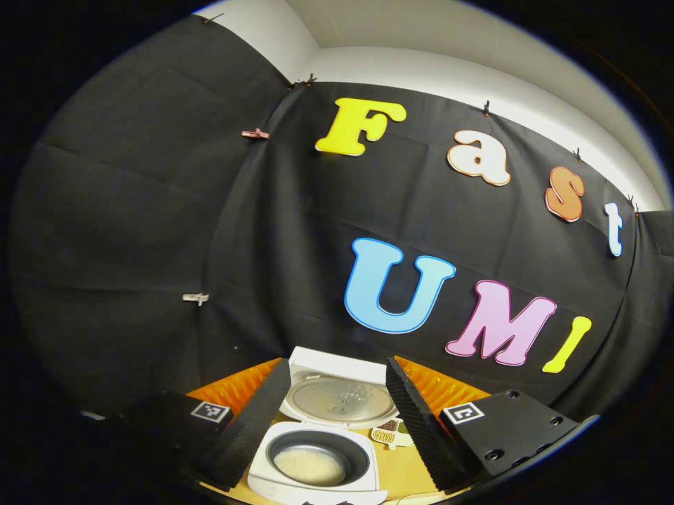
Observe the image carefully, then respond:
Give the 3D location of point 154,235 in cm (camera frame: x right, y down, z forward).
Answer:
(-55.3, -6.2, 51.2)

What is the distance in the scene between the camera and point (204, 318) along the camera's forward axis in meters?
0.722

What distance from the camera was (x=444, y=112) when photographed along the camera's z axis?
0.620 m

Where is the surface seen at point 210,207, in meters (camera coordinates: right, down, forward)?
(-0.441, -0.181, 0.678)

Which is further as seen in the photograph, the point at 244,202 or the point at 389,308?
the point at 244,202

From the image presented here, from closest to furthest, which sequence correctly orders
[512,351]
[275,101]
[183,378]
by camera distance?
[512,351] → [183,378] → [275,101]

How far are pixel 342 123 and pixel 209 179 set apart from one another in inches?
21.22

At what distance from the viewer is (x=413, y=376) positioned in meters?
0.108

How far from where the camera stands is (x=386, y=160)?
0.679 metres

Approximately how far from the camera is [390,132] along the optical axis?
67.8cm

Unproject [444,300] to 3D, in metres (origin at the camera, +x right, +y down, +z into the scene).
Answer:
(0.330, 0.166, 0.615)

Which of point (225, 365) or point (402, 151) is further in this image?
point (225, 365)

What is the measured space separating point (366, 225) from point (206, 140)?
63.5 cm

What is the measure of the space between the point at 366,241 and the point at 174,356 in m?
0.881

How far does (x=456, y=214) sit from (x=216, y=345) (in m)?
1.025

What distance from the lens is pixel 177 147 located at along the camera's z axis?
482 mm

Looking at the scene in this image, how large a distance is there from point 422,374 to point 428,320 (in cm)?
58.9

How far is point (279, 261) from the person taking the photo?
0.732 metres

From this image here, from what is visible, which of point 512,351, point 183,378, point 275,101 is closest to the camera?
point 512,351

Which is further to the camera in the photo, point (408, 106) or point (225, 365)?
point (225, 365)

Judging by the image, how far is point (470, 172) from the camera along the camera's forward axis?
1.946ft

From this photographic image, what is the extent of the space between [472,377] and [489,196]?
70.1 cm

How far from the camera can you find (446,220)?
622 millimetres
